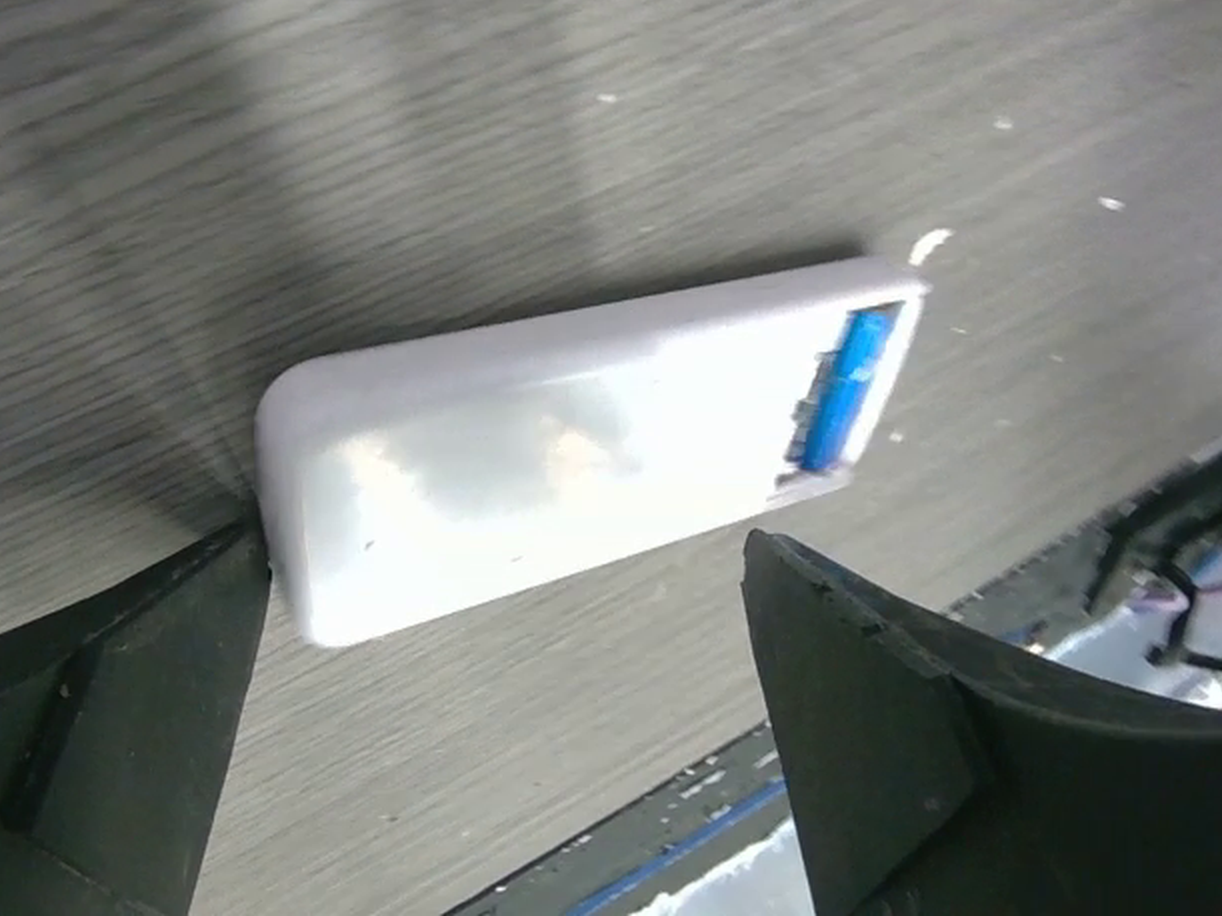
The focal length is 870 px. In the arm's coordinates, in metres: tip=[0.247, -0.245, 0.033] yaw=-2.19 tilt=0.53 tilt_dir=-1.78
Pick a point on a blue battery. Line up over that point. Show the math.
Blue battery: at (851, 371)
Spot straight below the gripper: (494, 536)
Gap right in the picture: about 0.085 m
Gap up in the picture: about 0.007 m
Picture right, in the arm's axes = (cos(yaw), sin(yaw)) = (cos(-2.19), sin(-2.19)) = (-0.580, -0.814)
Picture up, in the arm's axes = (-sin(yaw), cos(yaw)) = (0.814, -0.580)
Move = gap right * picture right + gap up * picture up = 0.085 * (-0.580, -0.814) + 0.007 * (0.814, -0.580) = (-0.044, -0.073) m
Target = tip + move = (0.247, -0.245) + (-0.044, -0.073) = (0.203, -0.318) m
Length of the move = sqrt((-0.044)^2 + (-0.073)^2) = 0.085 m
Lined up before moving (within 0.02 m)? 0.085 >= 0.02, so no
